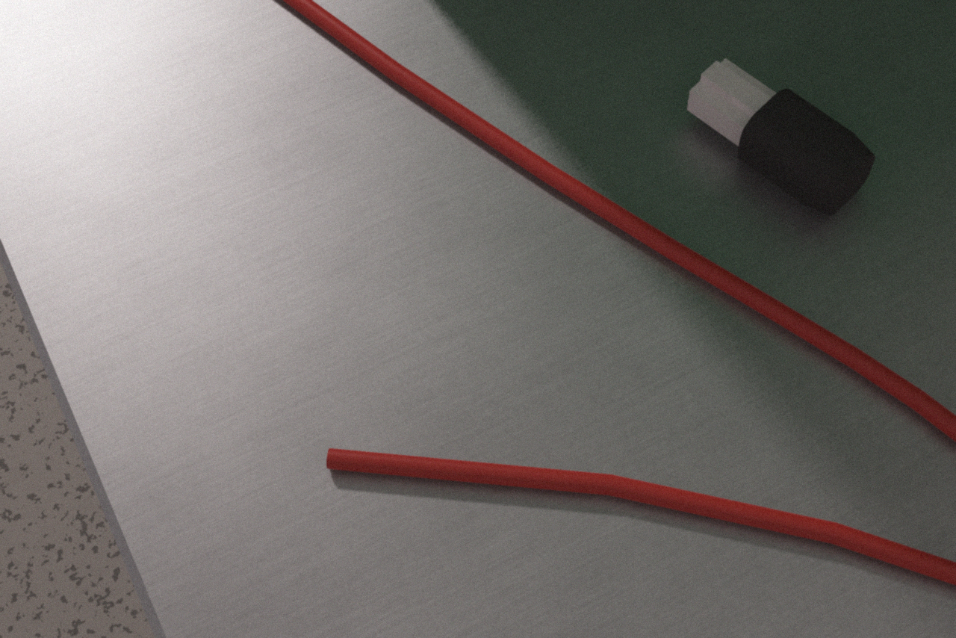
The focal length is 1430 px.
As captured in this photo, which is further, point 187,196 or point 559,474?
point 187,196

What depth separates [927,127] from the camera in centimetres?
30.5

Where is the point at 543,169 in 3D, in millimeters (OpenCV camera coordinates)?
(14, -31, 298)

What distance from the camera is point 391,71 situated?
0.31 m

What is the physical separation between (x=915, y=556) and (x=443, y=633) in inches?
3.35

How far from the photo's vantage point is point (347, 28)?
1.043ft

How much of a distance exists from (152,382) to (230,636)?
0.179ft

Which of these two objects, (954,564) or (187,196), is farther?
(187,196)

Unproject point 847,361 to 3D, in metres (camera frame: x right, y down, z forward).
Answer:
(0.071, 0.008, 0.275)

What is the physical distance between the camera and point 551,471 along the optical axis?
0.27m

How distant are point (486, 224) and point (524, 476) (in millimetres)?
58

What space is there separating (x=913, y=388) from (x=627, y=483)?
5.8 cm

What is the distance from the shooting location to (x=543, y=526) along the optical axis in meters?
0.26

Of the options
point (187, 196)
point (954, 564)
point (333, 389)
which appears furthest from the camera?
point (187, 196)

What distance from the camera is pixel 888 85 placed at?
0.31m

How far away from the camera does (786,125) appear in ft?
0.95

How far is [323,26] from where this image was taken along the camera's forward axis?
320 mm
